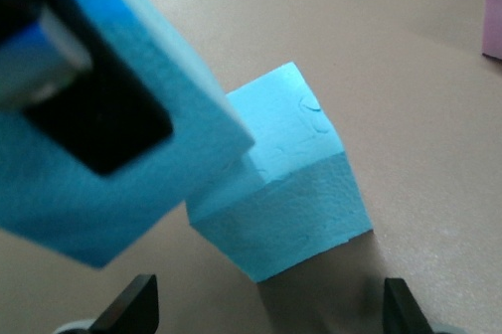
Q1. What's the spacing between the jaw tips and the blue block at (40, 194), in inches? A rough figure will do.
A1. About 4 in.

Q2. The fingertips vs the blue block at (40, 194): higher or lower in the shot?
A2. Lower.

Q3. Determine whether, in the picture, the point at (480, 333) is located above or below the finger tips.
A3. Below.

